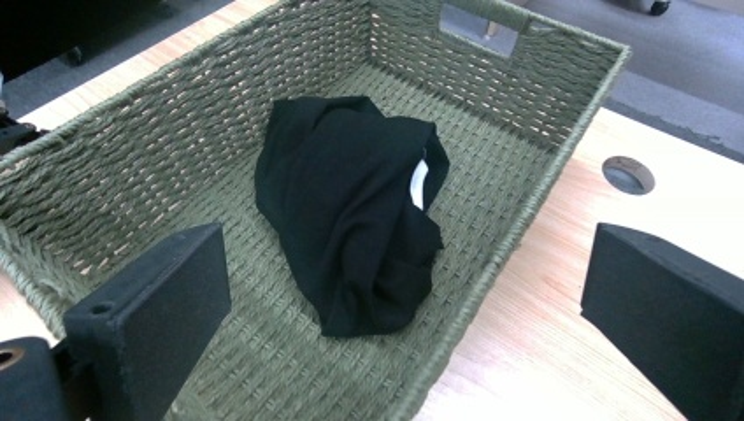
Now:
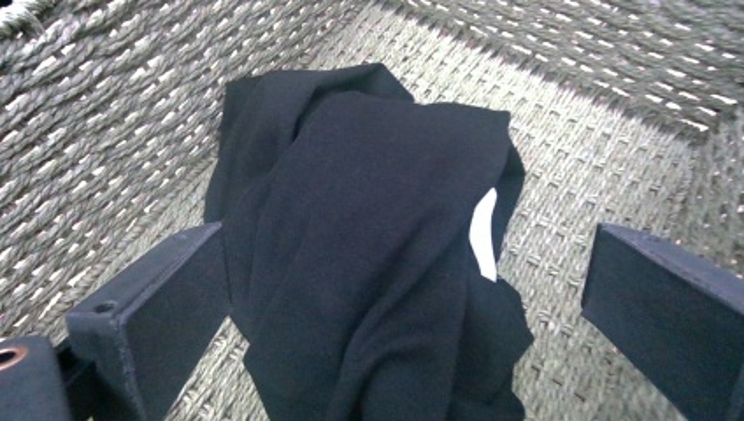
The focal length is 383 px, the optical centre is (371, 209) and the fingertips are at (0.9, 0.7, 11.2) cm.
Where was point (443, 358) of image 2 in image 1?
[382, 228]
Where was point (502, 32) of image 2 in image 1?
[446, 86]
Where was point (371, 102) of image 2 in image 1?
[358, 114]
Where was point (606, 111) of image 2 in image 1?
[507, 135]
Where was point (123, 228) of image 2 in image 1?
[202, 181]
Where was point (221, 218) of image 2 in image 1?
[266, 177]
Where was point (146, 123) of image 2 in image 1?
[229, 117]
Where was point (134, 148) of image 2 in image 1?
[221, 130]
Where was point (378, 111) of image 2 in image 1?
[361, 118]
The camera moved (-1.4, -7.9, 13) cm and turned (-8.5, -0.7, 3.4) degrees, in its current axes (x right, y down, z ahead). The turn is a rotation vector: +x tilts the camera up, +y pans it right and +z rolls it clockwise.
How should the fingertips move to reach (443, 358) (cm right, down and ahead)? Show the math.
In image 1: (382, 228)
Lens distortion: small
Corrected for the turn = (382, 228) rotated by (8.5, 0.7, -3.4) degrees = (386, 170)
Parallax in y = 170 − 358 = -188 px
Pixels from centre = 170 − 209 = -39 px
Depth = (focal length × move down − pixels from centre × move ahead) ÷ parallax = (383 × (-7.9) − (-39) × 13) ÷ (-188) = (-3025.7 − (-507)) ÷ (-188) = -2518.7 ÷ (-188) = 13.4 cm
Right of the camera = (x − centre x) × depth ÷ focal length = (443 − 371) × 13.4 ÷ 383 = 2.5 cm
Down from the camera = (y − centre y) × depth ÷ focal length = (358 − 209) × 13.4 ÷ 383 = 5.2 cm
From the fingertips = (right, down, depth) − fingertips = (2.5, 5.2, 13.4) − (0.9, 0.7, 11.2) = (1.6, 4.5, 2.2) cm
Between the fingers? no
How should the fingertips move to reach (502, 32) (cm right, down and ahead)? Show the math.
In image 1: (446, 86)
Lens distortion: small
Corrected for the turn = (446, 86) rotated by (8.5, 0.7, -3.4) degrees = (446, 15)
Parallax in x = 446 − 502 = -56 px
Pixels from centre = 446 − 371 = 75 px
Depth = (focal length × move right − pixels from centre × move ahead) ÷ parallax = (383 × (-1.4) − 75 × 13) ÷ (-56) = (-536.2 − 975) ÷ (-56) = -1511.2 ÷ (-56) = 27.0 cm
Right of the camera = (x − centre x) × depth ÷ focal length = (502 − 371) × 27.0 ÷ 383 = 9.2 cm
Down from the camera = (y − centre y) × depth ÷ focal length = (32 − 209) × 27.0 ÷ 383 = -12.5 cm
From the fingertips = (right, down, depth) − fingertips = (9.2, -12.5, 27.0) − (0.9, 0.7, 11.2) = (8.3, -13.2, 15.8) cm
Between the fingers? no
